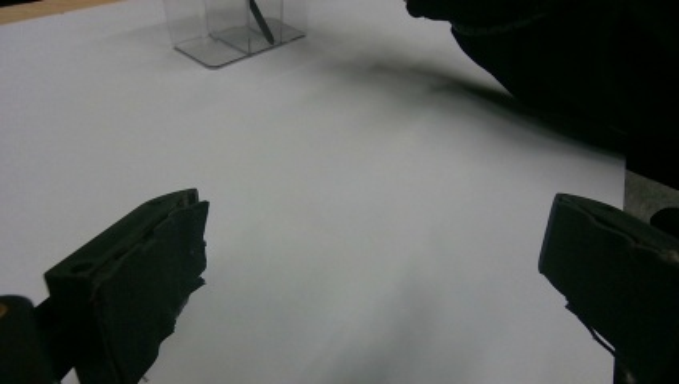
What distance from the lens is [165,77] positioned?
0.282 meters

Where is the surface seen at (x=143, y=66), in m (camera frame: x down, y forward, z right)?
(-0.106, 0.290, -0.165)

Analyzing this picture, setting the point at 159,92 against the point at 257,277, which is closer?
the point at 257,277

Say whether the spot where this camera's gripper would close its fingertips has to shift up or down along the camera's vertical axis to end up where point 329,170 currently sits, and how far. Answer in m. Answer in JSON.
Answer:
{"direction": "up", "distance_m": 0.022}

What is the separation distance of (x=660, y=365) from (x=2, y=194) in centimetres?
26.7

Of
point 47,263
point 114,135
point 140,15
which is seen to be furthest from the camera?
point 140,15

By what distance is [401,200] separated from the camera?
21.9 centimetres

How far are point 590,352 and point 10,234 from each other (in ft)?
0.935

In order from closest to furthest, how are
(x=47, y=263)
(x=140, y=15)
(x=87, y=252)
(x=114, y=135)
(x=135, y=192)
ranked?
(x=87, y=252) < (x=47, y=263) < (x=135, y=192) < (x=114, y=135) < (x=140, y=15)

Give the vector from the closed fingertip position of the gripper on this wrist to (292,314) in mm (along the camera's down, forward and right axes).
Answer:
(48, 45, -31)

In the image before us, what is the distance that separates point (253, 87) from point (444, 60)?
21.2 cm

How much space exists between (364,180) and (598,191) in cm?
17.5

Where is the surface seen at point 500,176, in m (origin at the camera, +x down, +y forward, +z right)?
(-0.011, 0.248, 0.115)

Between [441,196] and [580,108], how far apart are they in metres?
0.159

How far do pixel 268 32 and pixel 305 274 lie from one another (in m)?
0.251

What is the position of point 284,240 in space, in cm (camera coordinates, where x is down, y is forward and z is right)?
(2.6, 18.6, -3.0)

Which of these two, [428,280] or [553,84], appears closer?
[428,280]

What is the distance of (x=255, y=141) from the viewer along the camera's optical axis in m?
0.240

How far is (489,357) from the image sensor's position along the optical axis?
0.513 ft

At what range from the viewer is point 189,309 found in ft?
0.503

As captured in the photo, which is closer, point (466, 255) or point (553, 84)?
point (466, 255)

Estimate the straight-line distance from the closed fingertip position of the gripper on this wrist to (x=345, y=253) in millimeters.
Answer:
76

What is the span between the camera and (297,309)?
160 mm

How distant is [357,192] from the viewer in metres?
0.218

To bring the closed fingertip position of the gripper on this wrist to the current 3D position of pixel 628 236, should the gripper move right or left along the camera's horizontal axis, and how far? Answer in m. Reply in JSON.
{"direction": "right", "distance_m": 0.047}

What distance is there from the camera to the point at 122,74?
0.278m

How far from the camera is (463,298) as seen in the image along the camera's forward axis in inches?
6.92
